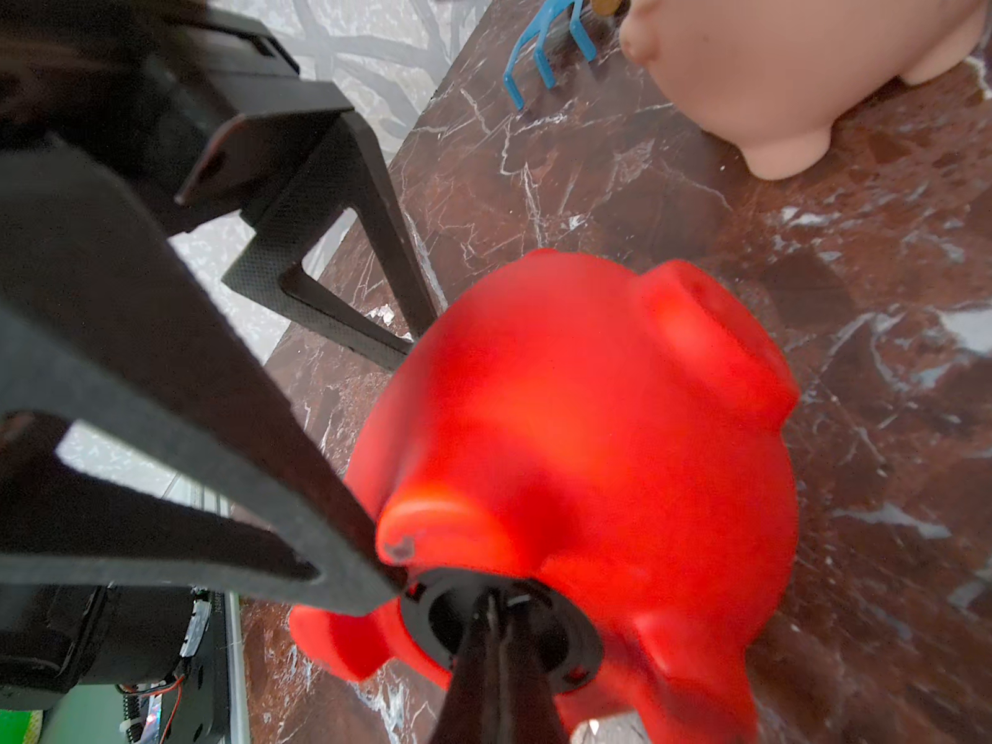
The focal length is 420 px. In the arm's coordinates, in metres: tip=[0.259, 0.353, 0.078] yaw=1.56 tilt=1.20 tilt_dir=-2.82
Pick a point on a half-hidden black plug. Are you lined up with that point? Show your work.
Half-hidden black plug: at (564, 650)
Going straight down, the gripper lands at: (497, 613)
Gap right in the picture ≈ 0.015 m
Gap up in the picture ≈ -0.007 m
Picture right, in the arm's axes = (cos(yaw), sin(yaw)) = (cos(1.56), sin(1.56)) = (0.011, 1.000)
Picture up, in the arm's axes = (-sin(yaw), cos(yaw)) = (-1.000, 0.011)
Move = gap right × picture right + gap up × picture up = 0.015 × (0.011, 1.000) + (-0.007) × (-1.000, 0.011) = (0.007, 0.015) m
Target = tip + move = (0.259, 0.353) + (0.007, 0.015) = (0.266, 0.368) m
Length of the move = √(0.007² + 0.015²) = 0.017 m
Lined up (within 0.02 m)? 0.017 < 0.02, so yes
